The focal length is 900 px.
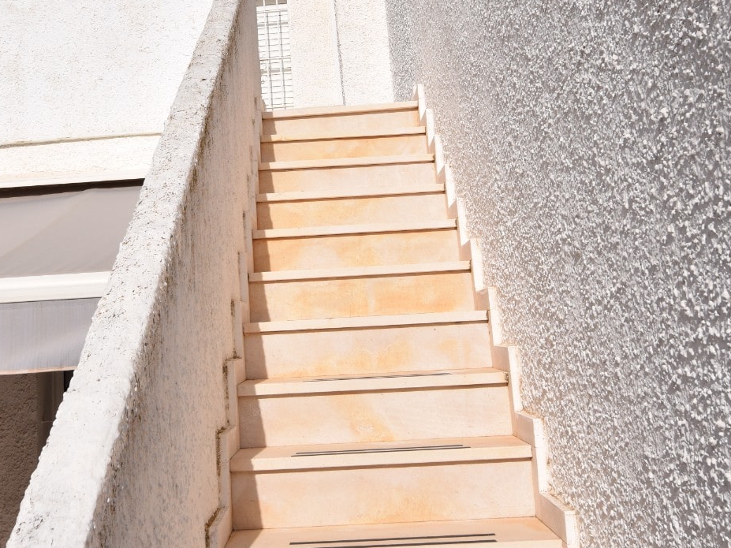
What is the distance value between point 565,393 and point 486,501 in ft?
2.91

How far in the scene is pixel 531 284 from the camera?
511 cm

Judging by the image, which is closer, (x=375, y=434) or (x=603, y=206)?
(x=603, y=206)

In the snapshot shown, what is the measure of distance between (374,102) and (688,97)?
998 cm

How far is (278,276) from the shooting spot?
257 inches

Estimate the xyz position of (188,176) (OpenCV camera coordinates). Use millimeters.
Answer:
(-858, -472, 4277)

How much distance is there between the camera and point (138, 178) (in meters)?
8.07

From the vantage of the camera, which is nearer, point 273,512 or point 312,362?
point 273,512

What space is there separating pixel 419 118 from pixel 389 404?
167 inches

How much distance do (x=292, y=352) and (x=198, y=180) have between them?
71.8 inches

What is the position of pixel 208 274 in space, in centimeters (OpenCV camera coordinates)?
(-84, 0, 475)

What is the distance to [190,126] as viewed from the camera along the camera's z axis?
4.72 metres

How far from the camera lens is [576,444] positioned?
175 inches

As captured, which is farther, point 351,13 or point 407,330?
point 351,13

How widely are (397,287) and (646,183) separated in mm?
3383

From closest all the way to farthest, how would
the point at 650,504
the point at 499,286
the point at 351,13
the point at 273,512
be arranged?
the point at 650,504
the point at 273,512
the point at 499,286
the point at 351,13

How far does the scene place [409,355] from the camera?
600 centimetres

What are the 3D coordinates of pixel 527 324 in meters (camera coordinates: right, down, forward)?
(0.90, 0.27, 5.23)

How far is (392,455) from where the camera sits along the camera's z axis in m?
5.09

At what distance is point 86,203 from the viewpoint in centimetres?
744

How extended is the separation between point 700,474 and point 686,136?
3.50 feet

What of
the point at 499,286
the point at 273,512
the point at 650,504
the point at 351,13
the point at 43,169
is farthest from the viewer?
the point at 351,13

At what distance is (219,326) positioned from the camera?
513 centimetres
